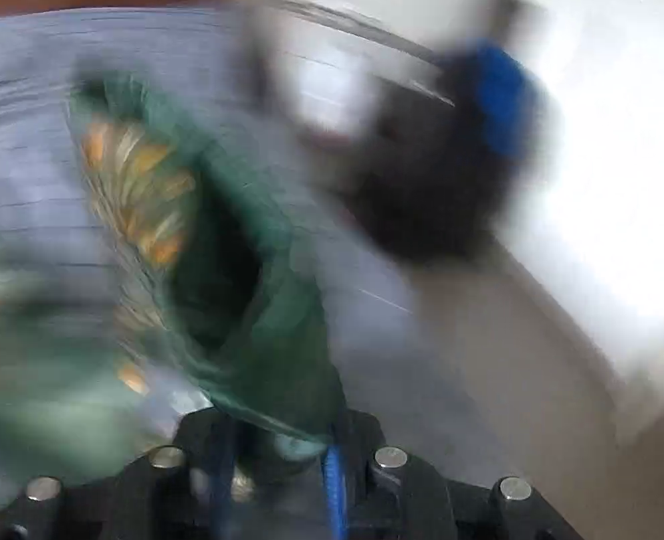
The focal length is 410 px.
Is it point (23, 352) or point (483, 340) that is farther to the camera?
point (483, 340)

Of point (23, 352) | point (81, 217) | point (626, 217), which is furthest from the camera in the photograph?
point (626, 217)

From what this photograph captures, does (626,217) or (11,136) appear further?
(626,217)

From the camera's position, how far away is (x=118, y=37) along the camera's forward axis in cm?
108.9

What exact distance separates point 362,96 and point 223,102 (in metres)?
0.931

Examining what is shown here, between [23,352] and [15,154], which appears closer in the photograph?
[23,352]

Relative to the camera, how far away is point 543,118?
176.8 cm

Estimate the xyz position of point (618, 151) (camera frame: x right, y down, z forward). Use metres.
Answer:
(1.320, -0.526, 1.483)

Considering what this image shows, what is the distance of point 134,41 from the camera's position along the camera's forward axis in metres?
1.117

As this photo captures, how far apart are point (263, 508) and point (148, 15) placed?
1607 mm

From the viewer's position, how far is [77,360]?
23.3 centimetres

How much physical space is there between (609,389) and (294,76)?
199.5cm

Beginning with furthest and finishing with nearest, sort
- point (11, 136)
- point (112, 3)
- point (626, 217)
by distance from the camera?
point (626, 217)
point (112, 3)
point (11, 136)

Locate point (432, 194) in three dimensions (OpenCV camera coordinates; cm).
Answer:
(41.1, -30.2, 161.4)

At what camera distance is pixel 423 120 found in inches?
59.78

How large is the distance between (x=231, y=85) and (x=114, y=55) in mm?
400

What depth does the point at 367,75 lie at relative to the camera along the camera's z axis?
1606 millimetres

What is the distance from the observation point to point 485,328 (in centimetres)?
160.7

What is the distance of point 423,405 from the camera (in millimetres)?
315

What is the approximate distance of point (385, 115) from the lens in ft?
5.865

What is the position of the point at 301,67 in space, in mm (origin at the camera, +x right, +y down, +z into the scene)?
(-104, -807, 1503)

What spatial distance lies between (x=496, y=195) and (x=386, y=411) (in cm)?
171.0

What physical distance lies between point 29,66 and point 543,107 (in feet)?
6.939
